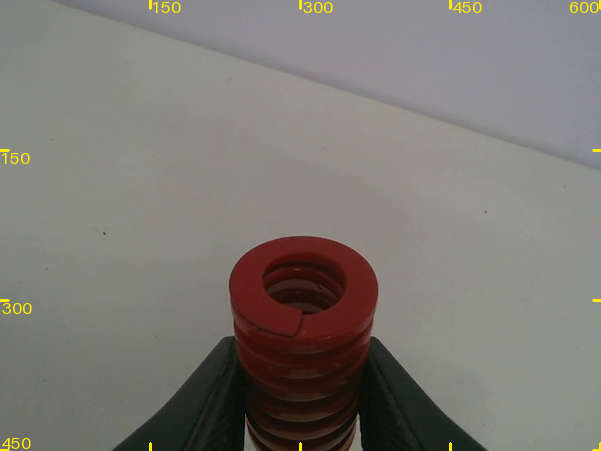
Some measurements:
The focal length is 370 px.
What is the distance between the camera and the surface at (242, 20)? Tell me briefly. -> The surface at (242, 20) is at a depth of 11.7 in.
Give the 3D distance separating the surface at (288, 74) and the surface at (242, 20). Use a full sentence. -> The segment joining the surface at (288, 74) and the surface at (242, 20) has a length of 2.2 in.
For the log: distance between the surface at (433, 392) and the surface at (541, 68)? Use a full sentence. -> Taking depth into account, the surface at (433, 392) and the surface at (541, 68) are 9.4 in apart.
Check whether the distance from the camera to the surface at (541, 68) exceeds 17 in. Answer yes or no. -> no
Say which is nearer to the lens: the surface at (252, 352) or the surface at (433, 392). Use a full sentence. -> Comparing how far the surface at (252, 352) and the surface at (433, 392) are from the camera, the nearer is the surface at (252, 352).
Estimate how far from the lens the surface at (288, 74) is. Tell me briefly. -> The depth of the surface at (288, 74) is 12.1 in.
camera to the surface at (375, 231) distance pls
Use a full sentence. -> The surface at (375, 231) lies at roughly 8.9 in from the camera.
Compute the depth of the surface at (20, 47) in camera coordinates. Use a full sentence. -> Looking through the camera, the surface at (20, 47) is about 10.6 in away.
